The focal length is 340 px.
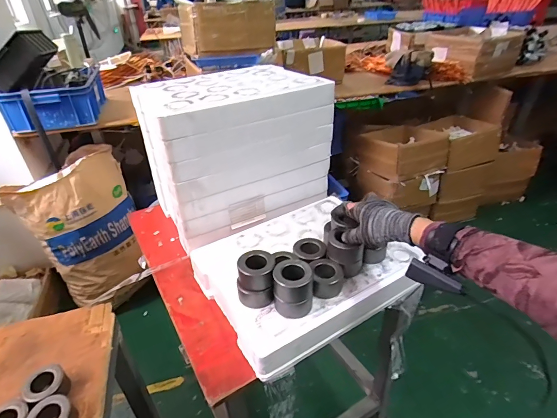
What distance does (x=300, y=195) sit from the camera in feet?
2.67

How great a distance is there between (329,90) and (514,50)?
1.32 meters

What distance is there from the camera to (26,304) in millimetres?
1282

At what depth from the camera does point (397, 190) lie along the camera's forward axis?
162.7 cm

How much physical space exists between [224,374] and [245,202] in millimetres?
358

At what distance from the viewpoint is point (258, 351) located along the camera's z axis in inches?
19.15

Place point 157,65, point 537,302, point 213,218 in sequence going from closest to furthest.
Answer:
point 537,302 < point 213,218 < point 157,65

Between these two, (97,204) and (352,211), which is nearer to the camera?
(352,211)

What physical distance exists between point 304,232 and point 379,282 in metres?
0.18

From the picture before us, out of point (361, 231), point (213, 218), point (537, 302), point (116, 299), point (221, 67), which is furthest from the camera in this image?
point (116, 299)

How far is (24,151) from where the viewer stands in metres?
1.26

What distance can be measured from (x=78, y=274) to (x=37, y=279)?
0.647 ft

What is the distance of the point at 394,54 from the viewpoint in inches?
65.07

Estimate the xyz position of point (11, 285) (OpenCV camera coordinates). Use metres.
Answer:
(-1.067, 0.303, 1.286)

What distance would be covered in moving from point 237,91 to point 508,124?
6.905 ft

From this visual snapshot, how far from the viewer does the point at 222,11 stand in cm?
112.3

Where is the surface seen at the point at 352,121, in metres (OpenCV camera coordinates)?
(0.391, -0.468, 1.810)

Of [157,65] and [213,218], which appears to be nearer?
[213,218]

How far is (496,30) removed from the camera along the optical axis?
1686 millimetres

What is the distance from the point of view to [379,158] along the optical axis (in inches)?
64.88

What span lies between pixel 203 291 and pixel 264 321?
185 mm

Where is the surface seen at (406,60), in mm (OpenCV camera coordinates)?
(565, -659, 1523)

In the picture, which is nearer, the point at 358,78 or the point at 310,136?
the point at 310,136
